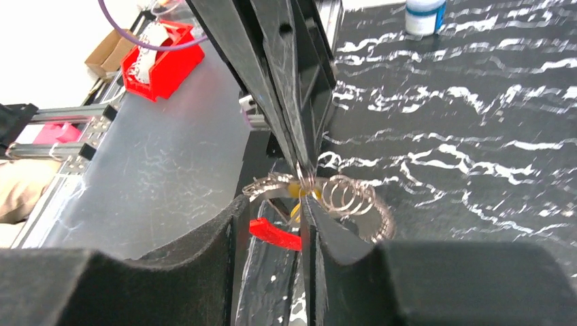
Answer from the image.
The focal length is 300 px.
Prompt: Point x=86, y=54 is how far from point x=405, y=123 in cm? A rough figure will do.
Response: 250 cm.

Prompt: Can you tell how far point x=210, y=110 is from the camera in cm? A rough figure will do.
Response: 60 cm.

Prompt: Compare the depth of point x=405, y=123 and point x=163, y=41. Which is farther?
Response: Point x=163, y=41.

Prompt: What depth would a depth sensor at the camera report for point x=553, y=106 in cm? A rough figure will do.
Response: 40 cm.

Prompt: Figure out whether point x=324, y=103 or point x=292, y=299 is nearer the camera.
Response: Point x=324, y=103.

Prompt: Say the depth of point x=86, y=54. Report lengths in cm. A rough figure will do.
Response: 215 cm.

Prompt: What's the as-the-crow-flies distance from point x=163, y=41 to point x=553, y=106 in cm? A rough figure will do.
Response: 75 cm.

